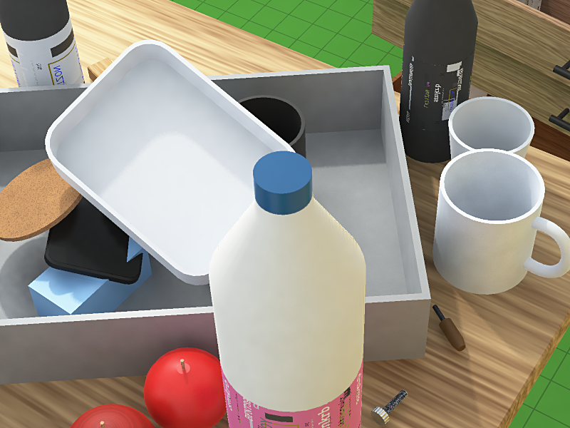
Prompt: how far between the coaster located at (35, 202) and the bolt located at (384, 412)
A: 26.1 inches
B: 6.3 inches
C: 12.8 inches
Response: C: 12.8 inches

Prompt: I want to know how far the plug located at (450, 330) is from the camera.
A: 33.2 inches
B: 70.3 inches
Response: A: 33.2 inches

Prompt: I'm checking: the bolt located at (384, 412) further than 10 inches from the camera?
A: No
B: Yes
Response: B: Yes

Prompt: farther from camera: the point at (410, 299) or the point at (51, 99)?
A: the point at (51, 99)
B: the point at (410, 299)
Response: A: the point at (51, 99)

